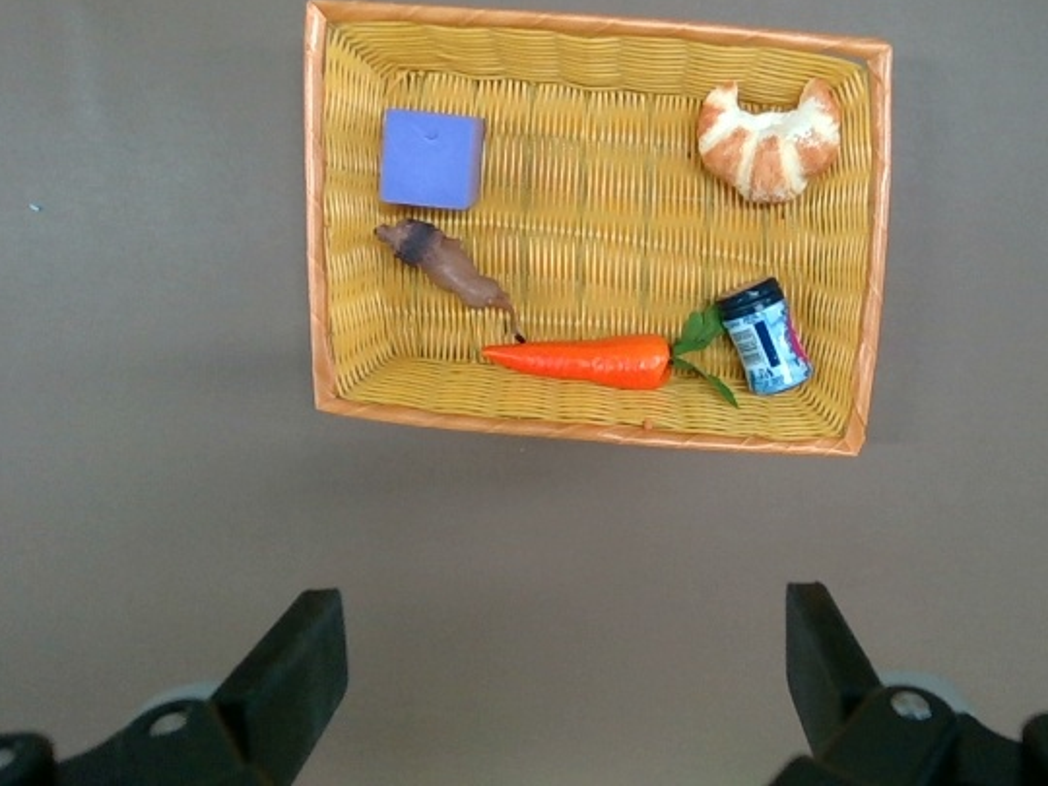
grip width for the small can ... 0.041m.
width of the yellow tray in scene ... 0.393m.
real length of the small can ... 0.076m.
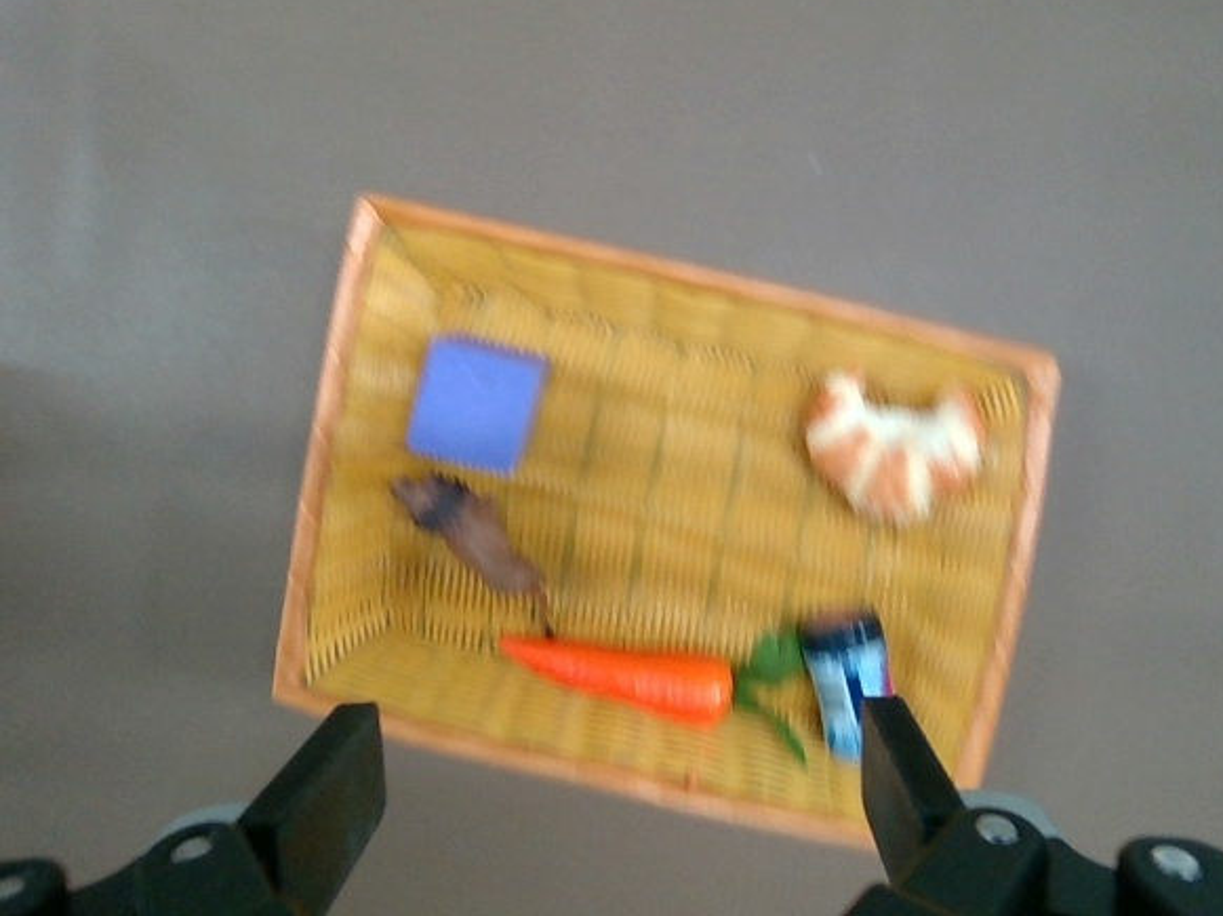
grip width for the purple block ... 0.063m.
